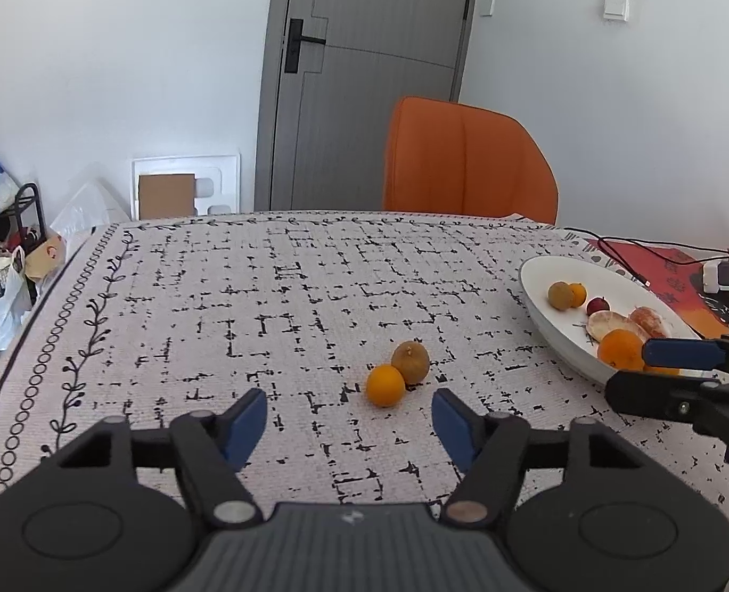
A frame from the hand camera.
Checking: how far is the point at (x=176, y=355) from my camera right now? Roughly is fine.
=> approx. 9 inches
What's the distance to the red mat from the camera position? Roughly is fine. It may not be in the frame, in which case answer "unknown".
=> approx. 23 inches
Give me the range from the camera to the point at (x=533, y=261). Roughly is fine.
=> approx. 14 inches
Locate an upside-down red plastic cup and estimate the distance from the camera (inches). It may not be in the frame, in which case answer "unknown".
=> unknown
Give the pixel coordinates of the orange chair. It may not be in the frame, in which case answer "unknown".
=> (x=468, y=160)
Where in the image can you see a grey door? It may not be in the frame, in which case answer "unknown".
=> (x=361, y=70)
